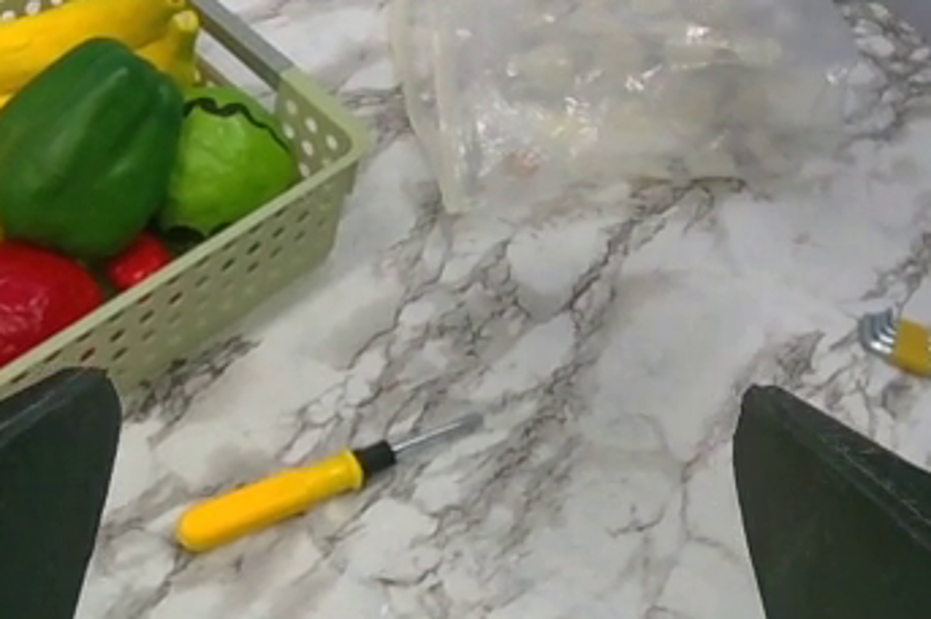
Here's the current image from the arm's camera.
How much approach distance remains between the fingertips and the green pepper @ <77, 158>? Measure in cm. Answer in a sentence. The along-axis distance from the fingertips to the green pepper @ <77, 158> works out to 23.6 centimetres.
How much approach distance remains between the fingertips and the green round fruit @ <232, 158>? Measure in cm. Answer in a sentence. The along-axis distance from the fingertips to the green round fruit @ <232, 158> works out to 27.4 centimetres.
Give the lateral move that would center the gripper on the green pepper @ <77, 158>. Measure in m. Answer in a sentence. Lining my fingers up with the green pepper @ <77, 158> takes a sideways move of 0.151 metres left.
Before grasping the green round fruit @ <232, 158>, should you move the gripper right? no
